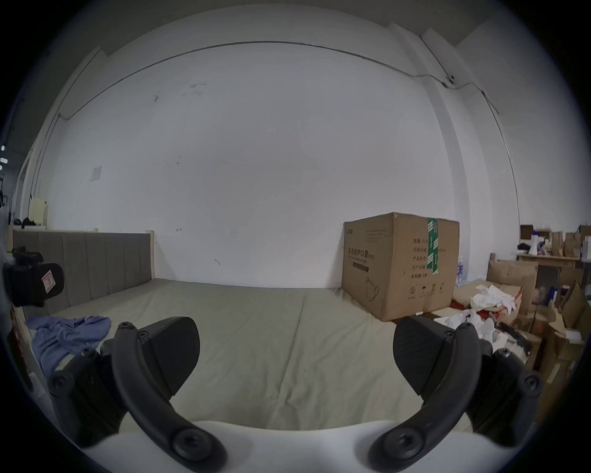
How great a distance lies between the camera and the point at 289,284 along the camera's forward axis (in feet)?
4.039

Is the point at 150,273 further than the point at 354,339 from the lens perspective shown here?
Yes

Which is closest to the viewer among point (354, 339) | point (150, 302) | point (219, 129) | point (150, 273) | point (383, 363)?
point (383, 363)

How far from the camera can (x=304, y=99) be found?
123.3cm

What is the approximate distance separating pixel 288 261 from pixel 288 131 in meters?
1.009

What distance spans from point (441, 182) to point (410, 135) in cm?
59.1

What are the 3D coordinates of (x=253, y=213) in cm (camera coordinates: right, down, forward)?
(-29.9, -16.3, 120.4)

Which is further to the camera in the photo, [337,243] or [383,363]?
[337,243]

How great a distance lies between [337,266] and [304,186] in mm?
640

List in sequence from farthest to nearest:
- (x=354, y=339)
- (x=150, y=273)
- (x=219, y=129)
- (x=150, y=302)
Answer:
(x=219, y=129), (x=150, y=273), (x=150, y=302), (x=354, y=339)

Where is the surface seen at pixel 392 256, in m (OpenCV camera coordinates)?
(0.420, 0.087, 0.681)

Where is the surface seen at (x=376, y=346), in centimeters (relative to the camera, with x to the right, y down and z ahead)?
(28.0, 37.9, 48.3)

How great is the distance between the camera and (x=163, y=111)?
109.7 centimetres

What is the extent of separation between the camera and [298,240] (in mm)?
1240

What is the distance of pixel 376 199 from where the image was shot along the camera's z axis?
1.292 m

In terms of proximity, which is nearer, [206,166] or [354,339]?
[354,339]

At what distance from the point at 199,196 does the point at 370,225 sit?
117.6cm

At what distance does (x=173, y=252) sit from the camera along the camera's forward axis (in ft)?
3.726

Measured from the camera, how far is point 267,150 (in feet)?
3.964

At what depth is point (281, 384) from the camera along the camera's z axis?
32.9cm

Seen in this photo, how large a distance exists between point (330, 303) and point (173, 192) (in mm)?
1387

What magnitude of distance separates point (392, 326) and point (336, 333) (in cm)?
26.6

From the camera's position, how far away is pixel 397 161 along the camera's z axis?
130.3 cm
